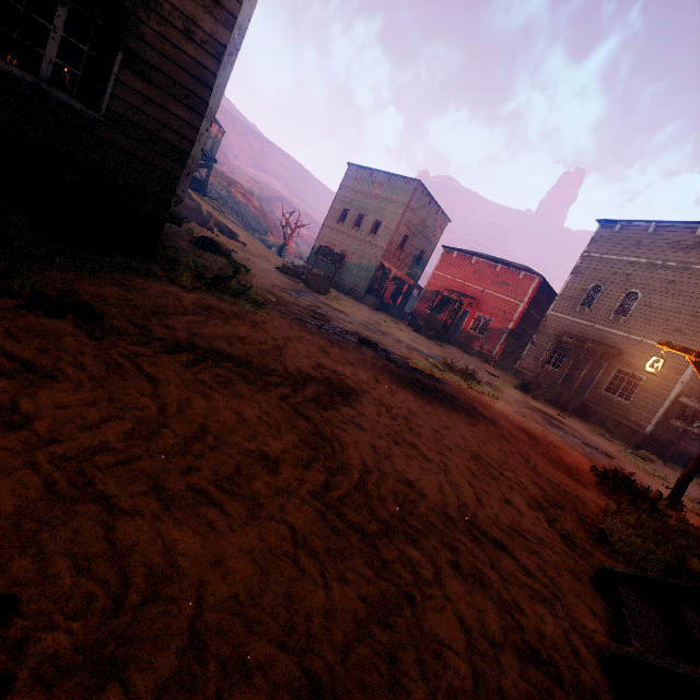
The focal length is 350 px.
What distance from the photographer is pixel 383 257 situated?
3041 cm

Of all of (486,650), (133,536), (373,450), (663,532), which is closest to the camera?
(133,536)

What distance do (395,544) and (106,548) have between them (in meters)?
1.59

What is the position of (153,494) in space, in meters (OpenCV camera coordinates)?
(-0.98, 0.73, 1.75)

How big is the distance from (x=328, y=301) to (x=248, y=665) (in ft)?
52.7

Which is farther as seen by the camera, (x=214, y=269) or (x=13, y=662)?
(x=214, y=269)

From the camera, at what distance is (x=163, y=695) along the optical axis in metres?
1.08

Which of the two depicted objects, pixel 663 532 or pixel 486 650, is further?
pixel 663 532

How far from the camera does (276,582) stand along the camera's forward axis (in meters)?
1.62

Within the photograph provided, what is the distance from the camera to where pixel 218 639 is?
1.28 m

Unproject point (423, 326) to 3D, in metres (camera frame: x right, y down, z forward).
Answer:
(5.42, -1.73, 25.70)

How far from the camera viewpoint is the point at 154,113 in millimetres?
5445

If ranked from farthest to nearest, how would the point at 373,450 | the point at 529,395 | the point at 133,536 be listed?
1. the point at 529,395
2. the point at 373,450
3. the point at 133,536

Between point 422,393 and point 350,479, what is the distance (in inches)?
183

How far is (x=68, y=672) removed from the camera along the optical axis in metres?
1.04

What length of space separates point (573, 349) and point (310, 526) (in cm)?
2262

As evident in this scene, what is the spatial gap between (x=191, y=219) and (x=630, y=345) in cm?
2548

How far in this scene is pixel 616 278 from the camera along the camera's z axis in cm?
1962

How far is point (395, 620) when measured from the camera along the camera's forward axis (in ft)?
5.60

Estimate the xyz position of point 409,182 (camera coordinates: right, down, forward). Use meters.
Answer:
(5.04, -14.20, 29.59)

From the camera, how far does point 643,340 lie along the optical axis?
17.5 meters

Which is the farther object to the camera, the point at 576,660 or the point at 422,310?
the point at 422,310

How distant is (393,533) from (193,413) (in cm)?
166
